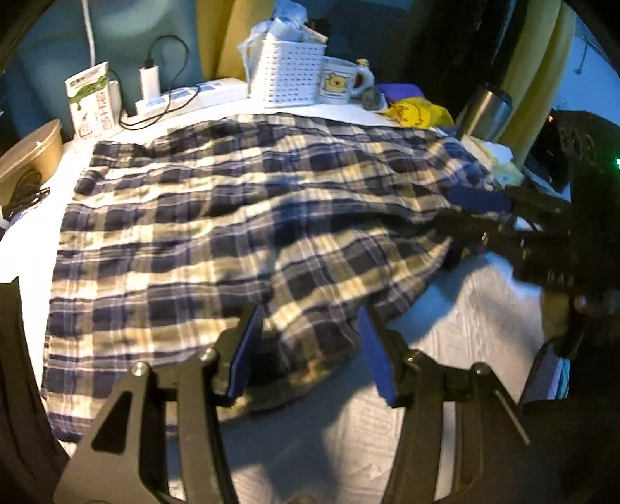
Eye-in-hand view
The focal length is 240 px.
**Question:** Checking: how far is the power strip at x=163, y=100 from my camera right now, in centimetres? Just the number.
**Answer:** 25.5

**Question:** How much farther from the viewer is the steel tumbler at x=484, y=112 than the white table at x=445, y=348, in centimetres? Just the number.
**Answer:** 14.8

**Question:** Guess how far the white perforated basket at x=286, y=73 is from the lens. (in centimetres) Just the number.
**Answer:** 28.1

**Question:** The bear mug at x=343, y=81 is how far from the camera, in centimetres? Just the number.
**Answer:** 33.4

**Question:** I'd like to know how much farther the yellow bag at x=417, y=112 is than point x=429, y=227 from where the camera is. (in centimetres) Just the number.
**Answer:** 12.5

